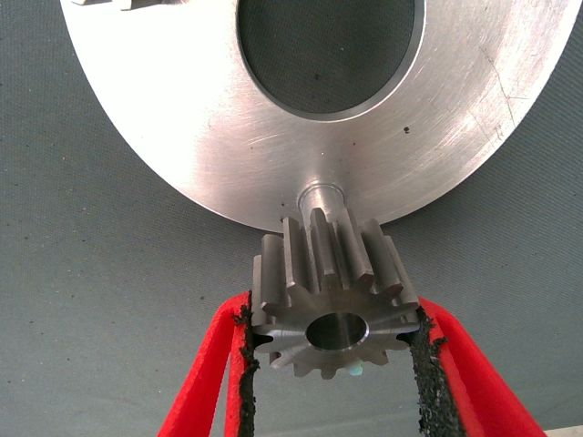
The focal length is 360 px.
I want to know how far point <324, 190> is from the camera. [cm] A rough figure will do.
Estimated at 12 centimeters.
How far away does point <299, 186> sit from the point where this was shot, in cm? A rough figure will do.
12 centimeters from the camera.
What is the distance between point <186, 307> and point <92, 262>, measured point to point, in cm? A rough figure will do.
The distance is about 4 centimeters.
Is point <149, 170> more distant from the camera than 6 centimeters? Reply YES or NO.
YES
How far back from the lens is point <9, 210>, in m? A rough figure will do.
I'd estimate 0.12 meters.
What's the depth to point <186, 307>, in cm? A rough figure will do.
I'd say 16 centimeters.
